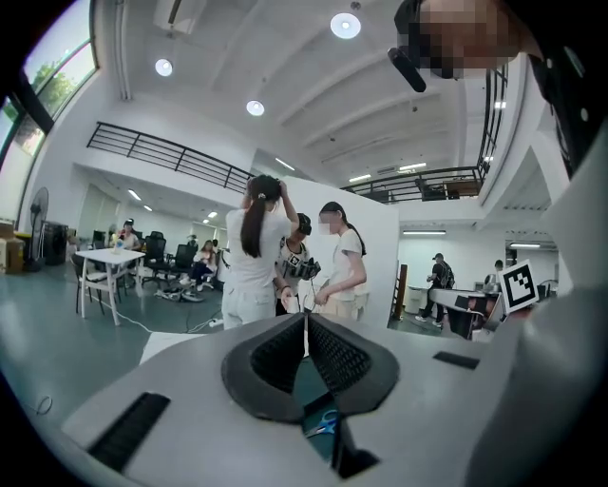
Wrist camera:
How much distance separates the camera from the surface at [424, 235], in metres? The surface at [424, 235] sits about 3.500 metres away.
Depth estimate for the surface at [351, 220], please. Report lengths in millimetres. Close to 2446 millimetres.
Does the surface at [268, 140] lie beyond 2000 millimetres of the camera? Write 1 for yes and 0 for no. 1
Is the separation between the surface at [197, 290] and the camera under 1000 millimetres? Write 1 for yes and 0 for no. 0
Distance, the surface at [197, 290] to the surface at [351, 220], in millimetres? About 3425 millimetres, straight-line.
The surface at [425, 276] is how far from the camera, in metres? That's 3.310 metres.
